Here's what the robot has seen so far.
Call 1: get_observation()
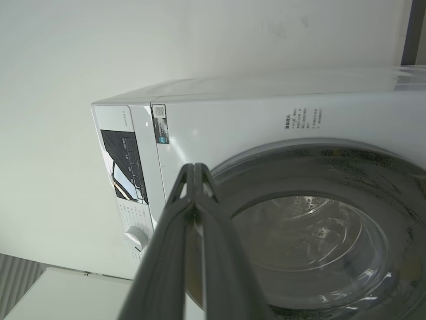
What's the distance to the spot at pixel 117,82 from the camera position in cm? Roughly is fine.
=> 92
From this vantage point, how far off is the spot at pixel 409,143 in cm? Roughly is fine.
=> 32
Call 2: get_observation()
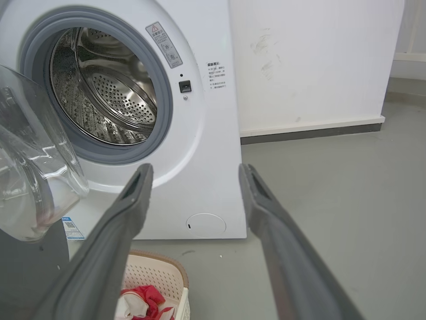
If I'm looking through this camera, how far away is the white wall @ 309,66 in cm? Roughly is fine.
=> 94
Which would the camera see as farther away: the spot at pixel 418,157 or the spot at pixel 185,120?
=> spot at pixel 418,157
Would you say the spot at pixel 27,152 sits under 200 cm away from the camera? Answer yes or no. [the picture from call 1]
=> Yes.
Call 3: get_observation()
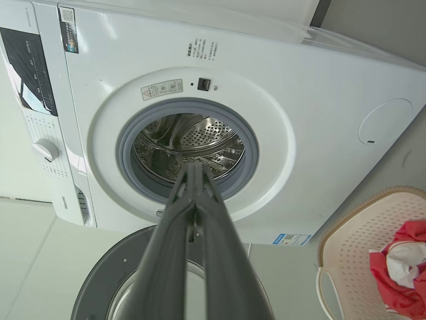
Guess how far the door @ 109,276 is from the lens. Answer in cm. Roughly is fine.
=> 53
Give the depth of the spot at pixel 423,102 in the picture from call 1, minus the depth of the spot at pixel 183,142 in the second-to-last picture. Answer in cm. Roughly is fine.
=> -20
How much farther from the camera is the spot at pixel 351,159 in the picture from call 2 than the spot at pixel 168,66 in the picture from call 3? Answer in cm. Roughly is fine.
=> 58
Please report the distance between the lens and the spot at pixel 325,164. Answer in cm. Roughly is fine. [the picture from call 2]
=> 94
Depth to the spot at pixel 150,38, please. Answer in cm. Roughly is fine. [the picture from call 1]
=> 83
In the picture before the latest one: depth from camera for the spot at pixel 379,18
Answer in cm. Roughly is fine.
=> 85
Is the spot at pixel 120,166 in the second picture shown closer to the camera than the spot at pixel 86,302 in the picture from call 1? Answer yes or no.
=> Yes.
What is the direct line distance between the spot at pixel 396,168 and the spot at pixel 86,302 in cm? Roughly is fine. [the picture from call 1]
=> 169
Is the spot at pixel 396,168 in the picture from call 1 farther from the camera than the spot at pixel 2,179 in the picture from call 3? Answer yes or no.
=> No.
